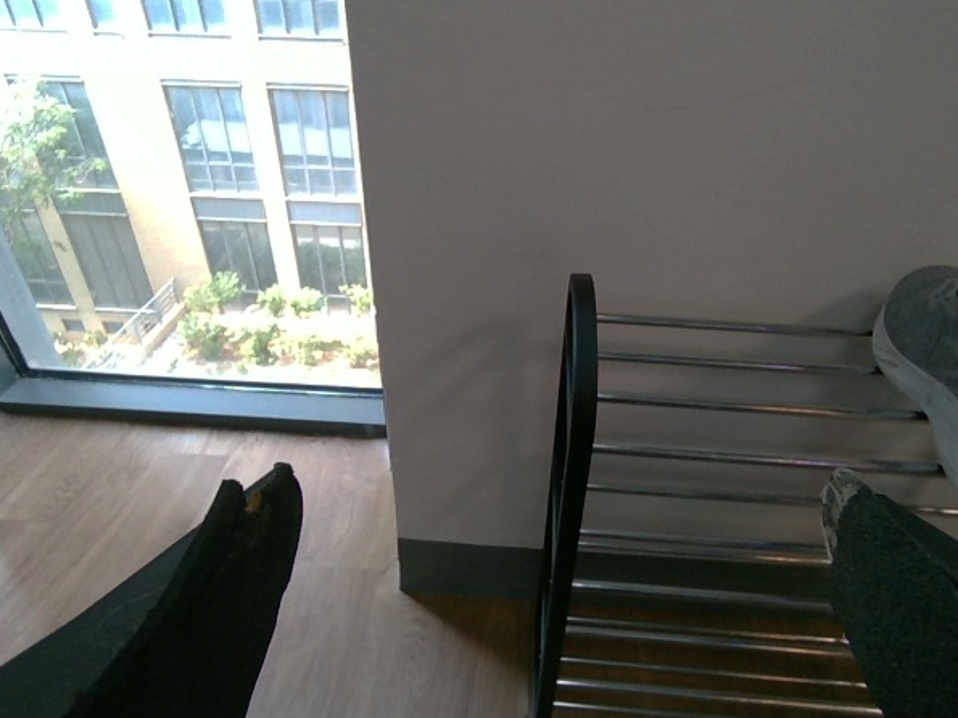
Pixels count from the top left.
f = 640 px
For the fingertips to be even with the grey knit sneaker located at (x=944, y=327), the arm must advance 0.29 m.
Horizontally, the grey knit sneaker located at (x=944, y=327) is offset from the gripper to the right.
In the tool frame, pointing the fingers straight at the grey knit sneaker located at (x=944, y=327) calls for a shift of 0.28 m right and 0.13 m down.
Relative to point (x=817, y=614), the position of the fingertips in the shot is higher.
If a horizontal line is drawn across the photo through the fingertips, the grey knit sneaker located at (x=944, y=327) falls above it.
